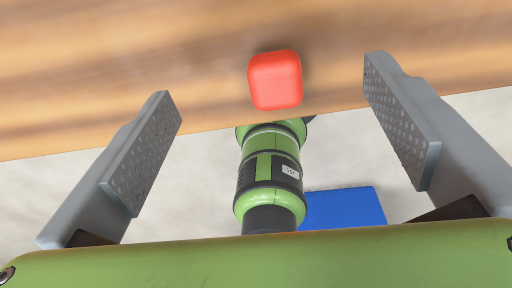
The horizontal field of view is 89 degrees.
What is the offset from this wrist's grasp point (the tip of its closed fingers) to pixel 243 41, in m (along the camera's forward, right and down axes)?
(0.026, -0.012, -0.037)

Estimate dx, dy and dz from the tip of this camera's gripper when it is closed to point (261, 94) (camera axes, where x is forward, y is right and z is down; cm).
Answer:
(1.9, -0.1, -0.1)

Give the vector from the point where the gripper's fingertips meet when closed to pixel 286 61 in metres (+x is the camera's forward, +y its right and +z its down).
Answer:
(0.009, 0.014, -0.019)

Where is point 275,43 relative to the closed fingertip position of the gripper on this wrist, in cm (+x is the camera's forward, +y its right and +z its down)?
(2.6, 0.9, -3.6)

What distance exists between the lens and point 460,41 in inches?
6.38

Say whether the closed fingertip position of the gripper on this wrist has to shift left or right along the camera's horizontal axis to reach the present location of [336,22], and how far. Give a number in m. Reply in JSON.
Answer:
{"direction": "right", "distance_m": 0.045}

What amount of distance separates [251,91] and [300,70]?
0.107ft

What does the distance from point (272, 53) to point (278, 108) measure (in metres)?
0.034

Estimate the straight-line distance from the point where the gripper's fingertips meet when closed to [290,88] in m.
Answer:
0.023

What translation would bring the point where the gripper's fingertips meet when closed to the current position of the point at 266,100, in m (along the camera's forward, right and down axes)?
(0.021, 0.003, 0.002)

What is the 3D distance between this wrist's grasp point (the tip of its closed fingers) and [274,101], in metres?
0.023

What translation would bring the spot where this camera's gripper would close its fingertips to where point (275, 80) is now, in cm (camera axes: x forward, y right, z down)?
(1.2, 0.8, -0.9)

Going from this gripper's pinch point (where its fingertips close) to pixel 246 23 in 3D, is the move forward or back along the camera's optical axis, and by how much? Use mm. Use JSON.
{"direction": "forward", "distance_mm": 19}

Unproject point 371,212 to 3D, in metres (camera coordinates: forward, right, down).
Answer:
(1.203, 0.534, 0.317)

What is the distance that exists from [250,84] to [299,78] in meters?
0.030

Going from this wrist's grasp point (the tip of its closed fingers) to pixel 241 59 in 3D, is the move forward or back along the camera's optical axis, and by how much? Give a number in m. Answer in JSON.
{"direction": "forward", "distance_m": 0.034}

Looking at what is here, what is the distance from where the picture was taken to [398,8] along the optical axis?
0.499ft

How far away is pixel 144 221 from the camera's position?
1.659 metres

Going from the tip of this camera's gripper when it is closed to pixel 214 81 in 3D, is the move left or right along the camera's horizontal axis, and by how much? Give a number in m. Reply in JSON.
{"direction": "left", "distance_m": 0.034}

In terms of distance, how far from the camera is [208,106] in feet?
0.665
